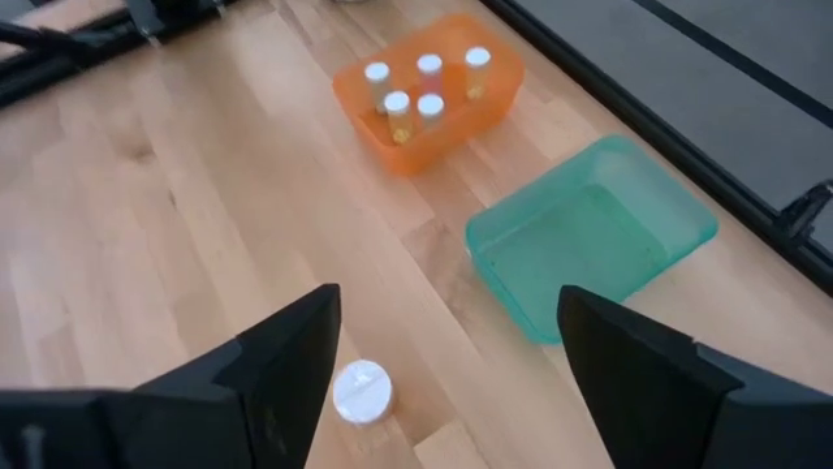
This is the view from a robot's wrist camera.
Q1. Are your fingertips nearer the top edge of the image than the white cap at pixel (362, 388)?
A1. yes

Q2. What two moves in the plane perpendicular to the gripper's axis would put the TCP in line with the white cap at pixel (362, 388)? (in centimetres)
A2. 5.1 centimetres to the left, 16.7 centimetres down

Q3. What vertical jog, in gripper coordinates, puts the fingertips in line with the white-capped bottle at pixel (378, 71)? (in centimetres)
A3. 5.9 centimetres up

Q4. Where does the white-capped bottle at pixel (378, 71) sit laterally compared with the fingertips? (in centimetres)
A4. 5.3 centimetres to the left

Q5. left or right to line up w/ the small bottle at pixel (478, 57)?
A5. right

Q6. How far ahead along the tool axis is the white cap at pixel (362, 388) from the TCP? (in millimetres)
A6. 163 millimetres

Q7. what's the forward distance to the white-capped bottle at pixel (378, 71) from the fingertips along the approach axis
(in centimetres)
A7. 41.2 centimetres

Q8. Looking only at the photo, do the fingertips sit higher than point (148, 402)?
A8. yes

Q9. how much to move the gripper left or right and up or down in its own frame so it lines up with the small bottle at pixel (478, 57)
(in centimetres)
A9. 5.8 centimetres to the right, 7.3 centimetres up

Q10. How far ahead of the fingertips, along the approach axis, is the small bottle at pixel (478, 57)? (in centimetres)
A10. 41.2 centimetres

